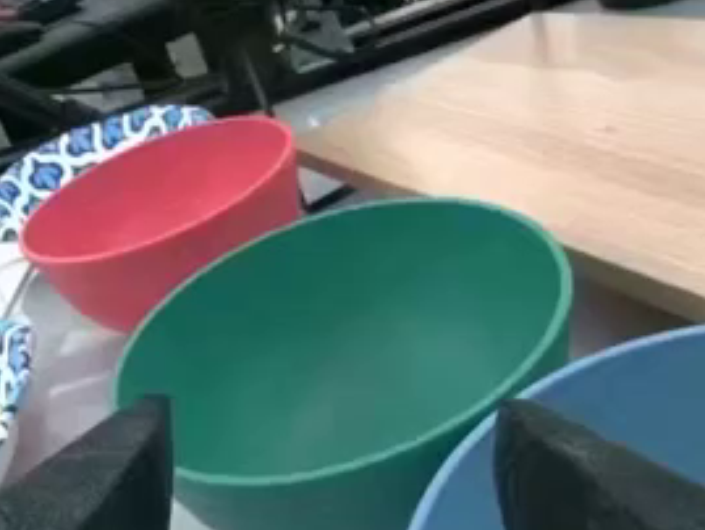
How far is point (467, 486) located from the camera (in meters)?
0.198

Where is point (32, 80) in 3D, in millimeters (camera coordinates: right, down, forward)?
(-485, -280, 1244)

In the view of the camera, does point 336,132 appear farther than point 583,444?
Yes

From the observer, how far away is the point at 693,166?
345mm

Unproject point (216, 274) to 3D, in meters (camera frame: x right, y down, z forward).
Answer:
(-0.054, 0.004, 0.332)

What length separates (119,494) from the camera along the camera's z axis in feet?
0.257

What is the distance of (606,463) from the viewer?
0.086 meters

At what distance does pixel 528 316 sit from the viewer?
0.934 ft

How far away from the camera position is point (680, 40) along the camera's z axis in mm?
453

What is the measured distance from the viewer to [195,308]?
324 millimetres

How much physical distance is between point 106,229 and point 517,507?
402 millimetres

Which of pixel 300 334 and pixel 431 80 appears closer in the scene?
pixel 300 334

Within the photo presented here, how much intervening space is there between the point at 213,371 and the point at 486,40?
0.307 meters

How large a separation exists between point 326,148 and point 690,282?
22.5 centimetres

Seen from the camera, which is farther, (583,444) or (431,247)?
(431,247)

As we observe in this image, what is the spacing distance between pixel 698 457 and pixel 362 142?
0.855 feet

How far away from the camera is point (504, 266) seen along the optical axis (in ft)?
0.972

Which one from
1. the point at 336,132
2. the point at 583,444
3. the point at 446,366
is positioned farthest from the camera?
the point at 336,132

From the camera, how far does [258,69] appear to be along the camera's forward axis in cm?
74.5

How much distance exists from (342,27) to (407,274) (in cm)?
59.7

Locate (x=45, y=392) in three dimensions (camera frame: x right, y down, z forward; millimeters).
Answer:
(-158, 65, 419)

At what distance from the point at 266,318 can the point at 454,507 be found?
15.9cm

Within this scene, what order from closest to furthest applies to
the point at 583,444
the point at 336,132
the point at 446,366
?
the point at 583,444 → the point at 446,366 → the point at 336,132
